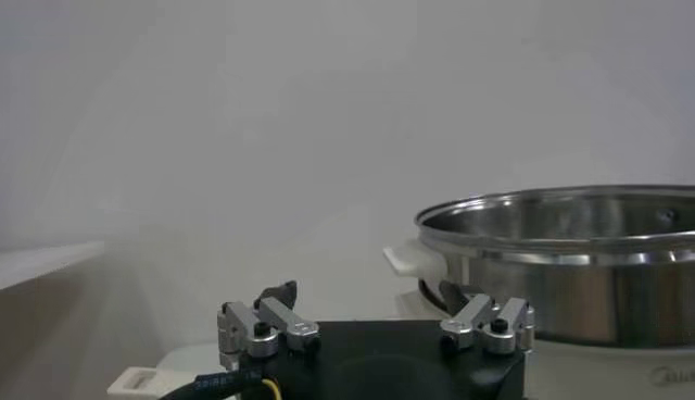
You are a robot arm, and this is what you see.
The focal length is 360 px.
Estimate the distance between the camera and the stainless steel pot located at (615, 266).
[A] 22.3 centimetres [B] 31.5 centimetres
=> A
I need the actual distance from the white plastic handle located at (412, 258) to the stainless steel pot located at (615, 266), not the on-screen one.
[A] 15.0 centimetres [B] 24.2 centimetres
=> A
